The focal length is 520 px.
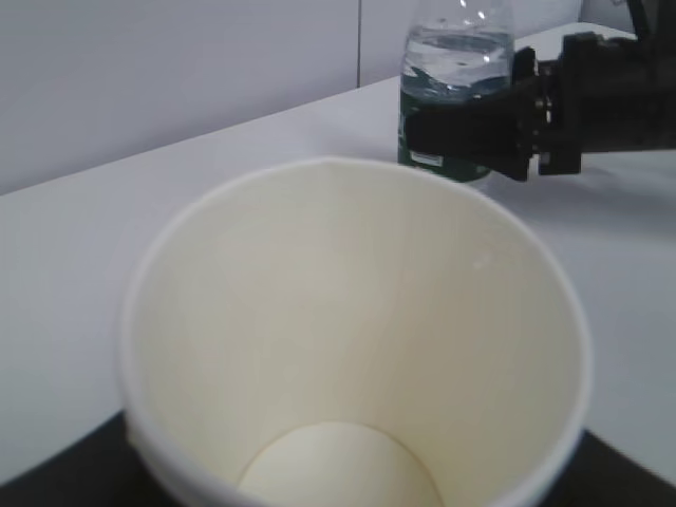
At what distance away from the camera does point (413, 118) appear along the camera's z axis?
1.012 ft

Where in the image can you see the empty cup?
(349, 349)

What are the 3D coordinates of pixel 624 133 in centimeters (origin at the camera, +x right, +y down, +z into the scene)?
(14.8, -5.3, 27.2)

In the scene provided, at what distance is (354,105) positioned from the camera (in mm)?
486

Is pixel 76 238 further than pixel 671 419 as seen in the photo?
Yes

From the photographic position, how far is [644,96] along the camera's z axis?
26.1 cm

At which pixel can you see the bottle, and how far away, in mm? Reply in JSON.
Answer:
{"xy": [456, 73], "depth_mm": 296}

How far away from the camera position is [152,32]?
0.39 m

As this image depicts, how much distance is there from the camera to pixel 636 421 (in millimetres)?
223

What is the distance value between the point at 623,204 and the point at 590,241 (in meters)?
0.06

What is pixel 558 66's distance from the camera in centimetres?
27.8

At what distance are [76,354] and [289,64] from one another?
0.32 meters

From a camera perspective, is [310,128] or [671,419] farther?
[310,128]

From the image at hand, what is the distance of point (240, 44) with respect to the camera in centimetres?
43.3

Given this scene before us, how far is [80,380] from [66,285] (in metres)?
0.07

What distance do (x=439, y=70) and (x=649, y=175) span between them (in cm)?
19.8

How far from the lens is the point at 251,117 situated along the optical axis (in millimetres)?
477

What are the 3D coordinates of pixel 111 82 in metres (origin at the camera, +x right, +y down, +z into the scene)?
(-0.167, -0.113, 0.385)

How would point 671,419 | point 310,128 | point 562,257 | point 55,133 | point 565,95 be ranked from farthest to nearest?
1. point 310,128
2. point 55,133
3. point 562,257
4. point 565,95
5. point 671,419
